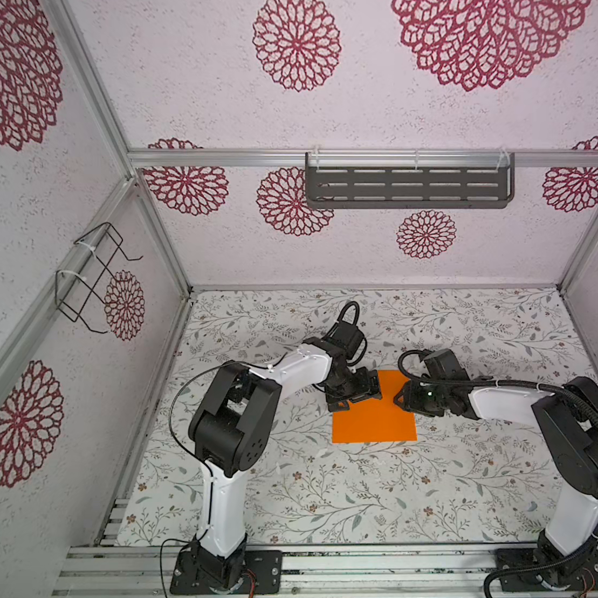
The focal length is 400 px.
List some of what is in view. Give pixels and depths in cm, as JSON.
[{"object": "aluminium front rail frame", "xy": [81, 572], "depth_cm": 76.7}]
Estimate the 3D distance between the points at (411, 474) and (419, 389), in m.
0.185
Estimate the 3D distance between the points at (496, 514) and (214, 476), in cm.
58.2
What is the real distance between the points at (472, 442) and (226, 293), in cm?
82.1
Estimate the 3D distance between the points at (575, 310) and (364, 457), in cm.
81.8
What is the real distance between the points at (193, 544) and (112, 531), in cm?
30.6
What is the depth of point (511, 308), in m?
1.196
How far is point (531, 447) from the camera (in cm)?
91.6
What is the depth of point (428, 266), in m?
1.241
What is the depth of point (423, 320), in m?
1.163
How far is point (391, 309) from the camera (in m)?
1.194
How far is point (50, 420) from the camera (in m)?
0.737
